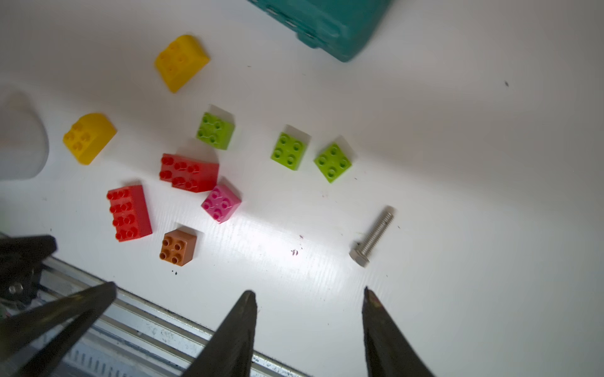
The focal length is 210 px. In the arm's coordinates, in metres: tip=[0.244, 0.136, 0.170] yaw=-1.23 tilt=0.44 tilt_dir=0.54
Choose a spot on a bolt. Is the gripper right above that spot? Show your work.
Bolt: at (370, 236)
Where the gripper would land: (320, 225)
Offset right in the image ≈ 0.060 m
Offset up in the image ≈ -0.010 m
Image right, in the arm's axes = (cos(yaw), sin(yaw)) = (cos(-1.23), sin(-1.23)) = (0.334, -0.942)
Image up, in the arm's axes = (-sin(yaw), cos(yaw)) = (0.942, 0.334)
Move = offset right * image right + offset up * image up = 0.060 * (0.334, -0.942) + (-0.010) * (0.942, 0.334) = (0.011, -0.060) m
Goal = tip + move = (0.244, 0.136) + (0.011, -0.060) = (0.255, 0.076) m
Length of the move = sqrt(0.011^2 + (-0.060)^2) = 0.061 m
Lined up (within 0.02 m)? 0.061 >= 0.02, so no
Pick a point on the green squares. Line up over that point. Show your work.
Green squares: at (332, 162)
Where the gripper would land: (320, 225)
Offset right in the image ≈ 0.014 m
Offset up in the image ≈ 0.072 m
Image right, in the arm's axes = (cos(yaw), sin(yaw)) = (cos(-1.23), sin(-1.23)) = (0.334, -0.942)
Image up, in the arm's axes = (-sin(yaw), cos(yaw)) = (0.942, 0.334)
Move = offset right * image right + offset up * image up = 0.014 * (0.334, -0.942) + 0.072 * (0.942, 0.334) = (0.072, 0.011) m
Goal = tip + move = (0.244, 0.136) + (0.072, 0.011) = (0.316, 0.147) m
Length of the move = sqrt(0.072^2 + 0.011^2) = 0.073 m
Lined up before the move (within 0.02 m)? 0.073 >= 0.02, so no
